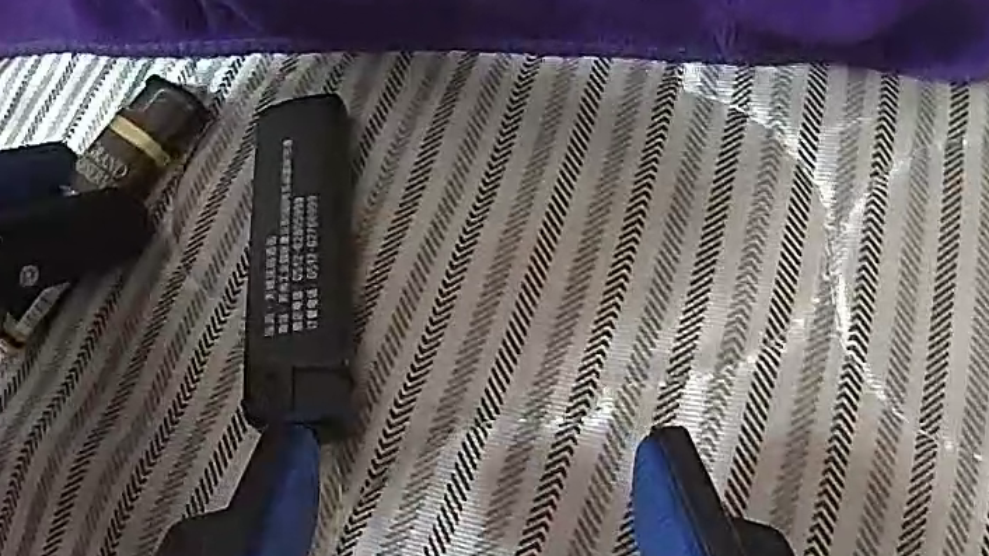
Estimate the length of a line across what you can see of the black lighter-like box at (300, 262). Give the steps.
True span ≈ 2.1 cm
Opposite edges: (250, 261), (352, 264)
Apparent span = sqrt((352 - 250)^2 + (264 - 261)^2) = 102 px
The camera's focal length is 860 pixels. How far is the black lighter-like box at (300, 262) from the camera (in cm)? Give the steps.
Depth = focal length * true span / apparent span = 860 * 2.1 / 102 = 17.7 cm
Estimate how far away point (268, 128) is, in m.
0.186
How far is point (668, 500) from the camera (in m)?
0.101
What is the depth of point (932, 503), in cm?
12.6
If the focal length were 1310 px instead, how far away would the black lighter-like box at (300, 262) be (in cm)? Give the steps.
Depth = focal length * true span / apparent span = 1310 * 2.1 / 102 = 27.0 cm
